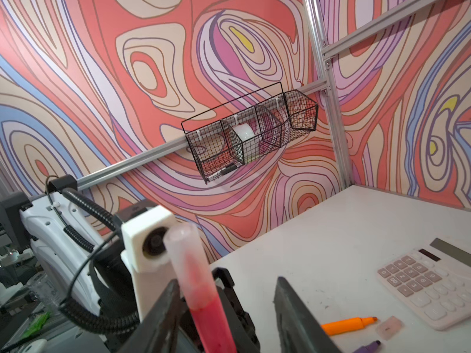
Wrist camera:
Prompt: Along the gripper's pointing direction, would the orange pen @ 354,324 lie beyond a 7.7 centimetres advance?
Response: yes

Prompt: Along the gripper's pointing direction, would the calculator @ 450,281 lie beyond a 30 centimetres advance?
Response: no

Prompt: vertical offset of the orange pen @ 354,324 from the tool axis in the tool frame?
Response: 26.7 centimetres down

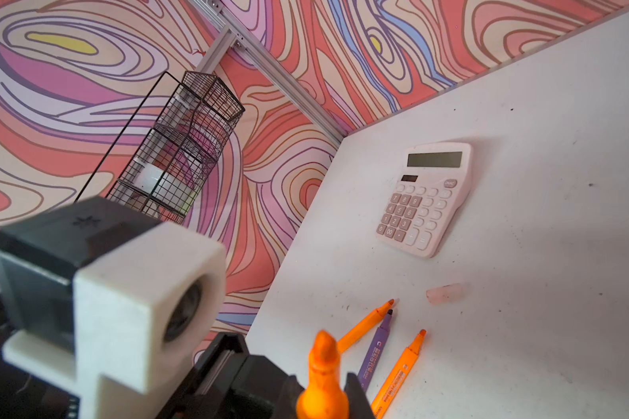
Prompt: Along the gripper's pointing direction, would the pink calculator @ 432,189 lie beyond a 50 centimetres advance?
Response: no

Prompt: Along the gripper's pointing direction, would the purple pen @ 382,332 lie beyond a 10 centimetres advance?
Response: yes

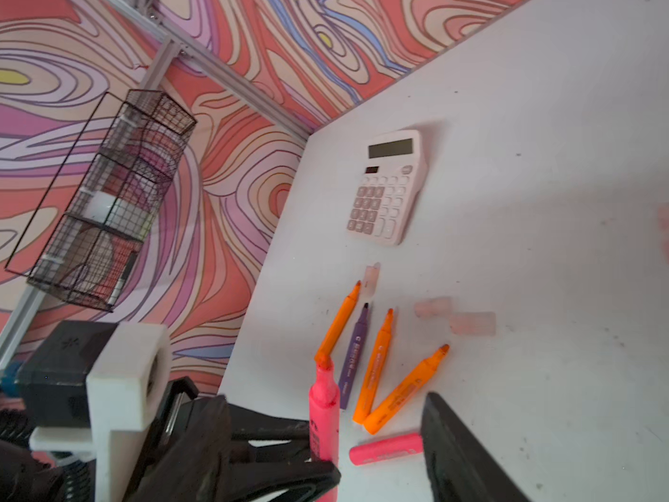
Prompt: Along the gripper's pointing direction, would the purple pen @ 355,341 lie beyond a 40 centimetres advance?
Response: no

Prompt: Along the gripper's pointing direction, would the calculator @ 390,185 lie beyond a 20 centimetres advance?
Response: yes

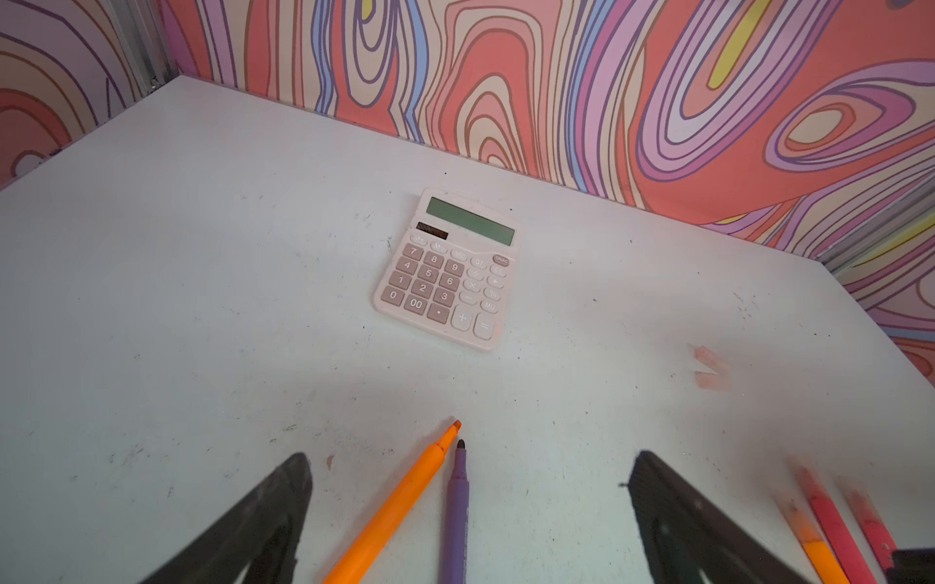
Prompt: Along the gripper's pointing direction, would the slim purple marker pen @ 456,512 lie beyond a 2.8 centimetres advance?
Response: yes

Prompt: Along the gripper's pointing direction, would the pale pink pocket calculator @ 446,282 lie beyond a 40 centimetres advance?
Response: no

